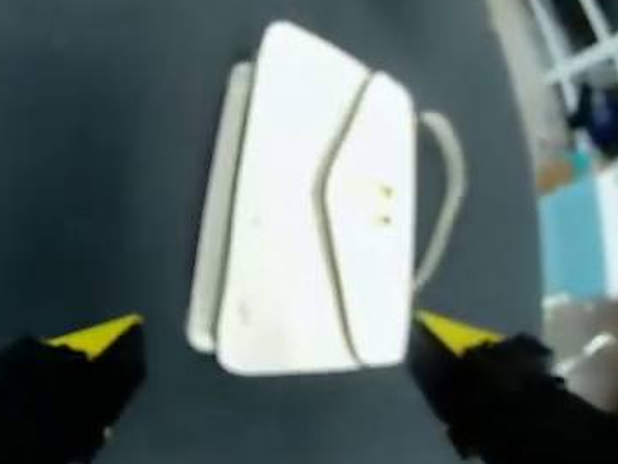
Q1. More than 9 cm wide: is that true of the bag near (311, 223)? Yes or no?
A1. yes

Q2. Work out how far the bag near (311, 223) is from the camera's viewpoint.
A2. 197 mm

